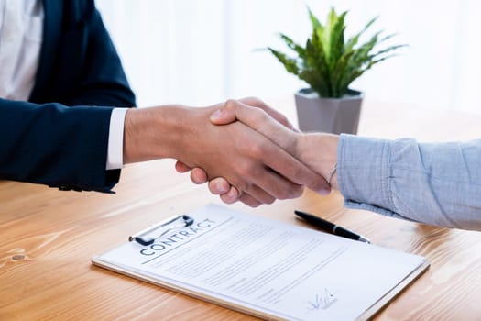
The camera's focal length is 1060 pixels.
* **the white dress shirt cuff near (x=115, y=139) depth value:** 125.3 cm
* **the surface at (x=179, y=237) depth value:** 112.0 cm
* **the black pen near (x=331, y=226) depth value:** 115.5 cm
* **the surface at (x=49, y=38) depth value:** 150.4 cm
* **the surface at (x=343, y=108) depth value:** 136.7 cm
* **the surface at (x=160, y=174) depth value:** 133.6 cm
